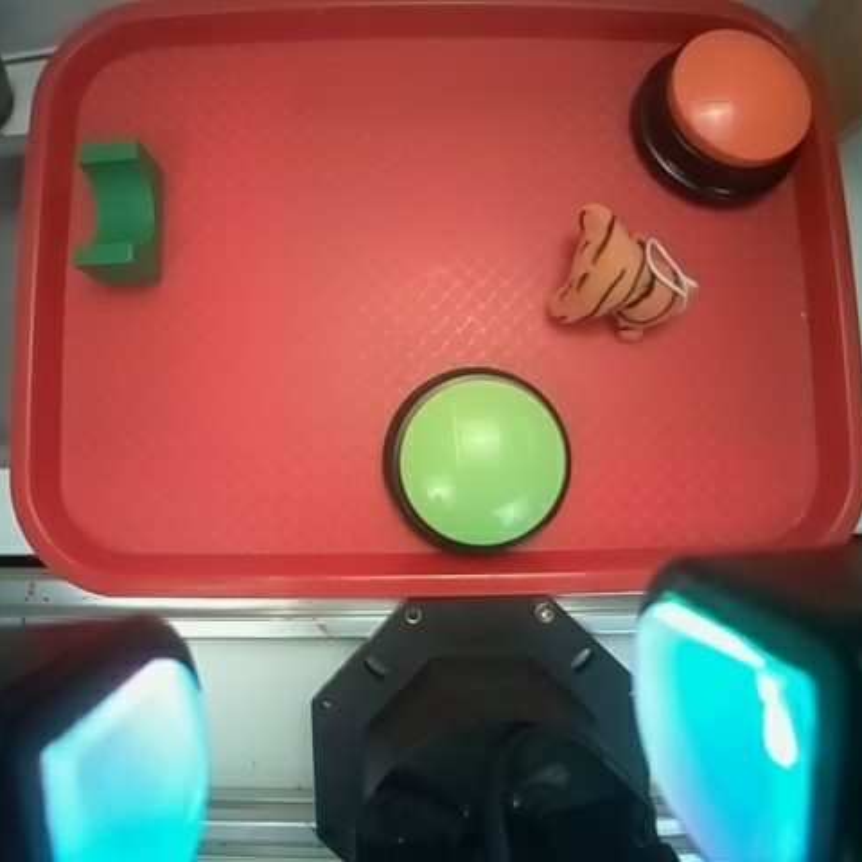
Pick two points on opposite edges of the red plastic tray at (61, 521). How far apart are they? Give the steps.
True size ≈ 41.0 cm
Edges: (18, 299), (853, 299)
Size in pixels = 853 − 18 = 835 px
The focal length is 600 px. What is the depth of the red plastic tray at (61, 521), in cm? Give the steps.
Distance = focal length × true size ÷ size in pixels = 600 × 41.0 ÷ 835 = 29.5 cm
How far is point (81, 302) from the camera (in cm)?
28.8
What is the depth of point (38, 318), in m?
0.276
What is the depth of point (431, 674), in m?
0.251
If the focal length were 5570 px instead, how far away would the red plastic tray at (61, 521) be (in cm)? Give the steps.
Distance = focal length × true size ÷ size in pixels = 5570 × 41.0 ÷ 835 = 273.5 cm
